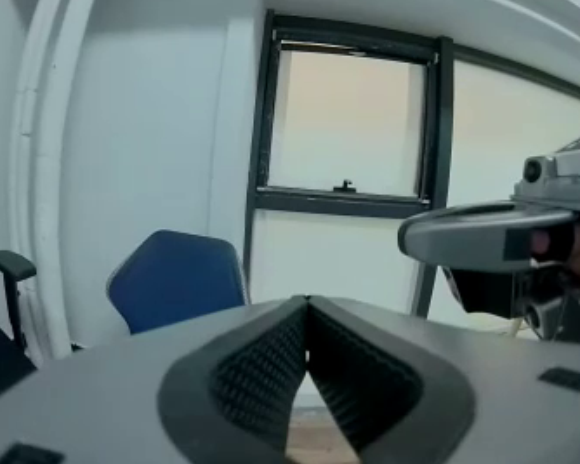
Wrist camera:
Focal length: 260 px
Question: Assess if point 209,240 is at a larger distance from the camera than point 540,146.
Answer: no

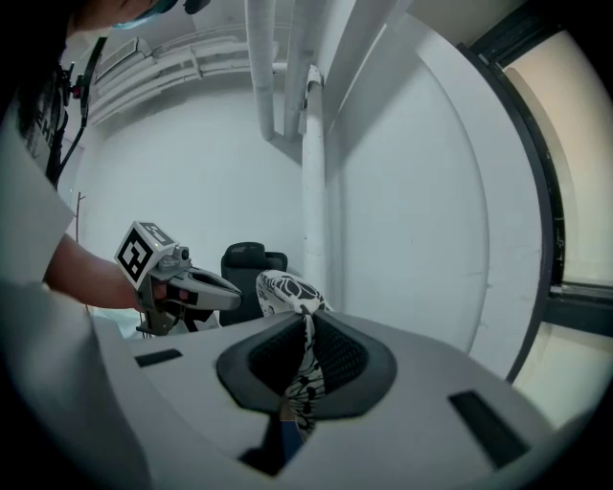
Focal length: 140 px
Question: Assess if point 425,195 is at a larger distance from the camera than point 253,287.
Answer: no

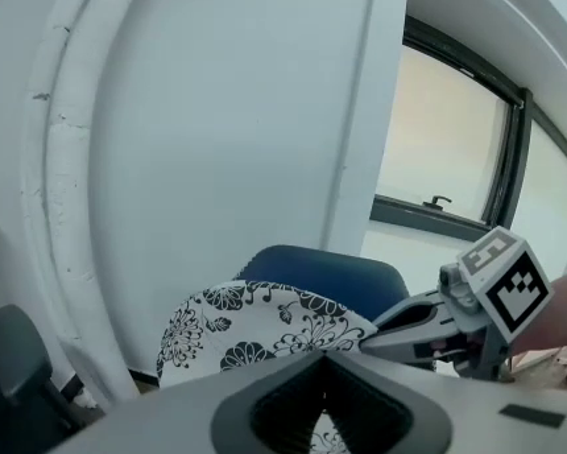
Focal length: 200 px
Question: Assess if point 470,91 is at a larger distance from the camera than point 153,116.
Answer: yes

